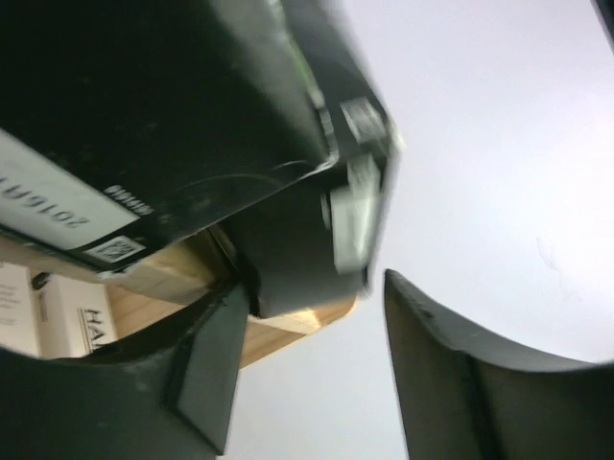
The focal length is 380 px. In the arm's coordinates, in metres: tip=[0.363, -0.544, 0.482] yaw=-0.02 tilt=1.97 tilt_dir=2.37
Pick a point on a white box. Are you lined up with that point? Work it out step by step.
White box: pixel (17, 318)
Where the gripper would land, going straight down: (284, 296)
Error right in the picture ≈ -0.071 m
Error up in the picture ≈ 0.109 m, after correcting for the viewing angle (in raw pixels, the point is below the landing spot)
Picture right, in the arm's axes = (cos(yaw), sin(yaw)) = (cos(-0.02), sin(-0.02)) = (1.000, -0.020)
Picture up, in the arm's axes = (-sin(yaw), cos(yaw)) = (0.020, 1.000)
Move = error right · picture right + error up · picture up = -0.071 · (1.000, -0.020) + 0.109 · (0.020, 1.000) = (-0.069, 0.110) m
Goal = tip + move = (0.363, -0.544) + (-0.069, 0.110) = (0.294, -0.434) m
Length of the move = √((-0.069)² + 0.110²) = 0.130 m
Lined up (within 0.02 m)? 0.130 ≥ 0.02, so no
